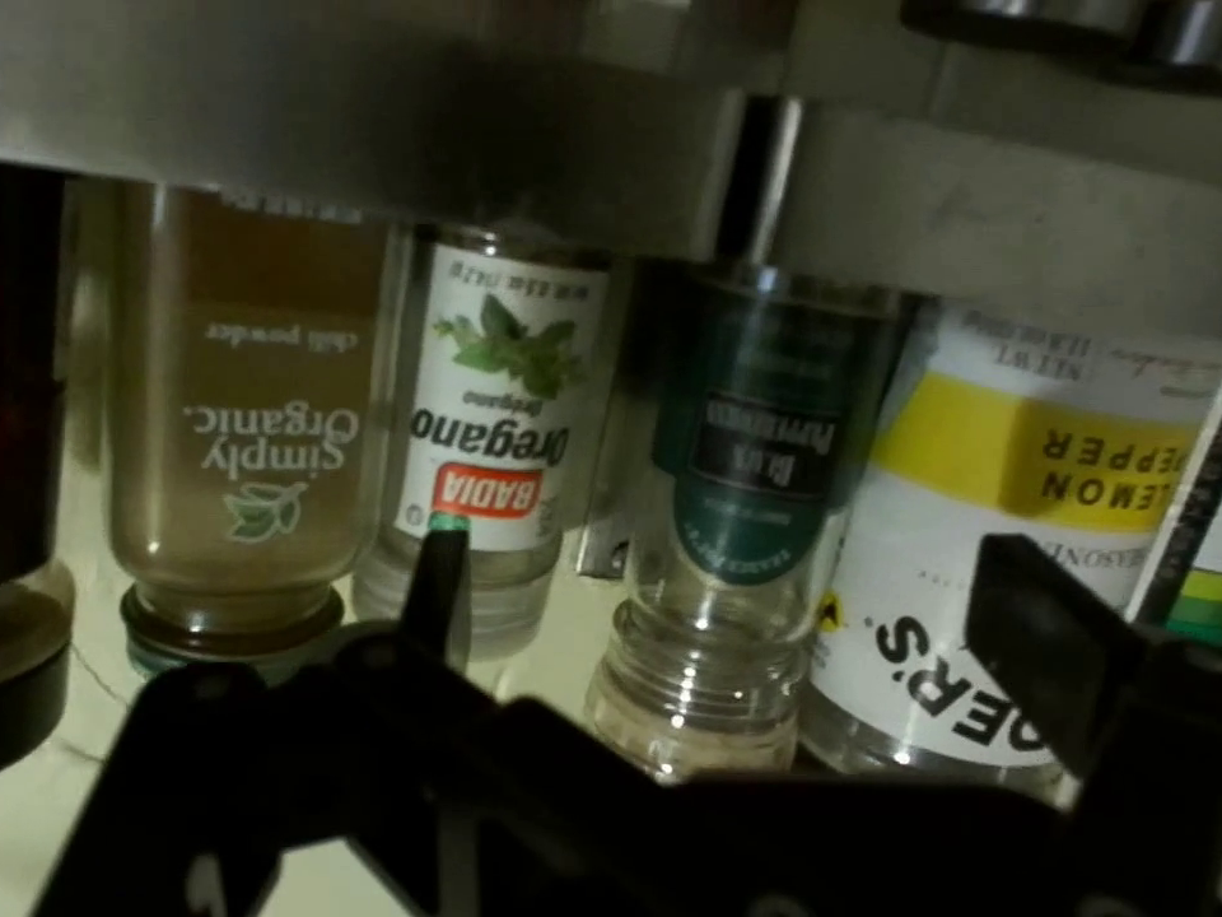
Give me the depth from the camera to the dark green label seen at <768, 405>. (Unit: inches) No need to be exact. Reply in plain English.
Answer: 7 in or so.
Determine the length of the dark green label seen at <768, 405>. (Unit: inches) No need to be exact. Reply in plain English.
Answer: close to 2 in
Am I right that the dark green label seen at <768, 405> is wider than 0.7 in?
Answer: Yes.
